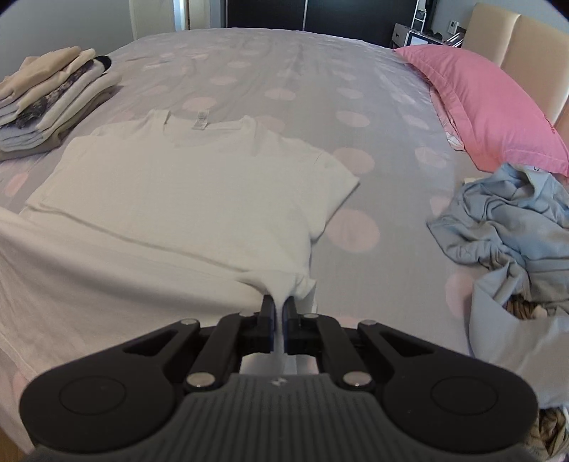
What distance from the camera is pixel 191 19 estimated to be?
1.59 m

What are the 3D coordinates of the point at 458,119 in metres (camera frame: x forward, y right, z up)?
(0.515, 0.448, 0.306)

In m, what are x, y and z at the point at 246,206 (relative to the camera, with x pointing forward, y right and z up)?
(0.330, -0.044, 0.042)

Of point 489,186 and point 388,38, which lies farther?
point 388,38

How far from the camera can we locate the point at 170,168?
0.36 m

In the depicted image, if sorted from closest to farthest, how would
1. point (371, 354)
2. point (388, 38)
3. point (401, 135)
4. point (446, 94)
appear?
1. point (371, 354)
2. point (401, 135)
3. point (446, 94)
4. point (388, 38)

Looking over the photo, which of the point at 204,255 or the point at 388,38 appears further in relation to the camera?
the point at 388,38

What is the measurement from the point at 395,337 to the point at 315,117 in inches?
19.27

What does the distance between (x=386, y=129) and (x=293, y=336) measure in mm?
520

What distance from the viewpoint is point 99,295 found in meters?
0.20

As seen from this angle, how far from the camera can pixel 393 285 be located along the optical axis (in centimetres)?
28.2

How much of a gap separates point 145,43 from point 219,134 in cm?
110.9

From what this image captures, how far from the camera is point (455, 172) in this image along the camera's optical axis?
434 millimetres

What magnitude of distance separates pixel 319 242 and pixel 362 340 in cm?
23.1

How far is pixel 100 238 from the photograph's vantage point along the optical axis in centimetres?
28.4

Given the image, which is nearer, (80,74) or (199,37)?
(80,74)

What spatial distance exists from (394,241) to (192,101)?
48.8 cm

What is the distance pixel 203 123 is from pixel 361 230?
13.10 inches

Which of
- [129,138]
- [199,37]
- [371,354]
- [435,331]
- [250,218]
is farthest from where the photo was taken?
[199,37]

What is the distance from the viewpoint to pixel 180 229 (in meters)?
0.30

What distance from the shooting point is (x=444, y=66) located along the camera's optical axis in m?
0.61

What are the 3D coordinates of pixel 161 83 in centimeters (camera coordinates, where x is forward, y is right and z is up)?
(56.9, -32.0, 41.8)

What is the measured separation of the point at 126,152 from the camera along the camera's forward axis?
38.2cm
